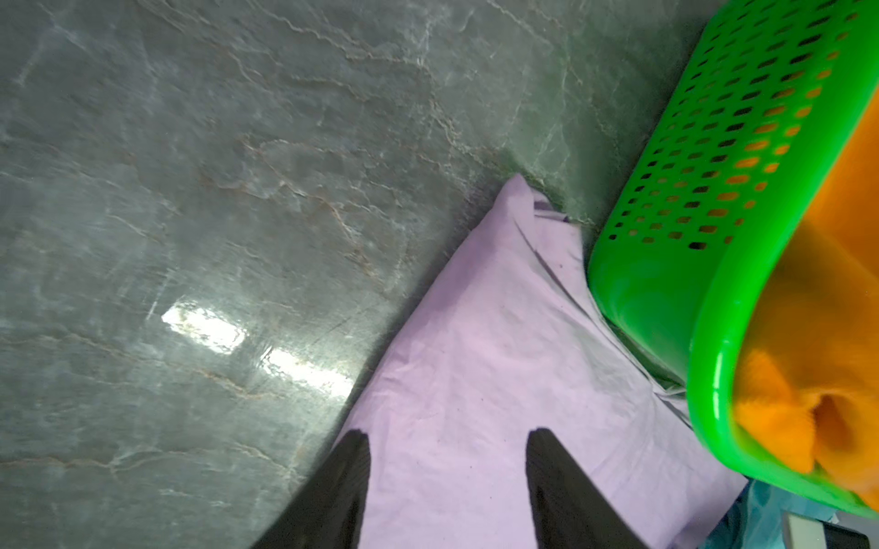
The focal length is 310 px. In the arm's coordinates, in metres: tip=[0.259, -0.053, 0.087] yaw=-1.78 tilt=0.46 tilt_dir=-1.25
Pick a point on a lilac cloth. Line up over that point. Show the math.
Lilac cloth: pixel (505, 359)
Where the gripper would land: (387, 343)
Offset right in the picture ≈ 0.064 m
Offset up in the picture ≈ -0.017 m
Picture right, in the arm's axes = (cos(yaw), sin(yaw)) = (cos(-1.78), sin(-1.78)) = (-0.208, -0.978)
Picture up, in the arm's axes = (-sin(yaw), cos(yaw)) = (0.978, -0.208)
Move = offset right · picture right + offset up · picture up = 0.064 · (-0.208, -0.978) + (-0.017) · (0.978, -0.208) = (-0.030, -0.059) m
Target = tip + move = (0.259, -0.053) + (-0.030, -0.059) = (0.229, -0.112) m
Distance to move = √((-0.030)² + (-0.059)²) = 0.066 m
Lined up before moving (within 0.02 m)? 0.066 ≥ 0.02, so no
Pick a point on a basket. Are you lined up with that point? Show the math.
Basket: pixel (776, 86)
Where the gripper would land: (387, 343)
Offset right in the picture ≈ 0.157 m
Offset up in the picture ≈ 0.110 m
Picture right, in the arm's axes = (cos(yaw), sin(yaw)) = (cos(-1.78), sin(-1.78)) = (-0.208, -0.978)
Picture up, in the arm's axes = (-sin(yaw), cos(yaw)) = (0.978, -0.208)
Move = offset right · picture right + offset up · picture up = 0.157 · (-0.208, -0.978) + 0.110 · (0.978, -0.208) = (0.075, -0.176) m
Target = tip + move = (0.259, -0.053) + (0.075, -0.176) = (0.334, -0.229) m
Distance to move = √(0.075² + (-0.176)²) = 0.191 m
Lined up (within 0.02 m)? 0.191 ≥ 0.02, so no
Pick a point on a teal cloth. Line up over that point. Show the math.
Teal cloth: pixel (749, 529)
Where the gripper would land: (387, 343)
Offset right in the picture ≈ 0.338 m
Offset up in the picture ≈ -0.234 m
Picture right, in the arm's axes = (cos(yaw), sin(yaw)) = (cos(-1.78), sin(-1.78)) = (-0.208, -0.978)
Picture up, in the arm's axes = (-sin(yaw), cos(yaw)) = (0.978, -0.208)
Move = offset right · picture right + offset up · picture up = 0.338 · (-0.208, -0.978) + (-0.234) · (0.978, -0.208) = (-0.299, -0.282) m
Target = tip + move = (0.259, -0.053) + (-0.299, -0.282) = (-0.040, -0.335) m
Distance to move = √((-0.299)² + (-0.282)²) = 0.411 m
Lined up before moving (within 0.02 m)? 0.411 ≥ 0.02, so no
